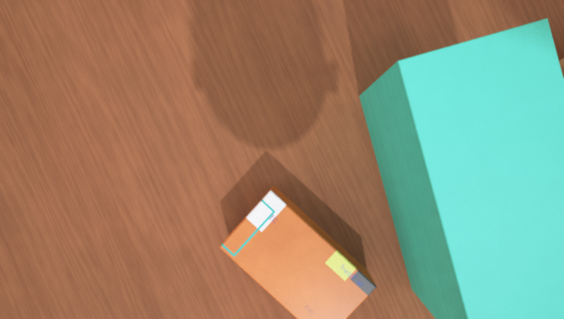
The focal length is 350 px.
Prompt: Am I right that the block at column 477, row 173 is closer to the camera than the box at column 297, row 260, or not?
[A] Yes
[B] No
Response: A

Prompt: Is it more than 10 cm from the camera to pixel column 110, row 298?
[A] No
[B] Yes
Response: B

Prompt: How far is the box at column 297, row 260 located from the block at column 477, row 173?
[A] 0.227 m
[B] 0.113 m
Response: B

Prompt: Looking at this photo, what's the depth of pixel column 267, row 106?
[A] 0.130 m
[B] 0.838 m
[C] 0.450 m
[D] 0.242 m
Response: D

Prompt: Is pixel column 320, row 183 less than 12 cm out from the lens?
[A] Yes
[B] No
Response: B

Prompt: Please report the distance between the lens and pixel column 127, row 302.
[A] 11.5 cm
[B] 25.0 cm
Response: B

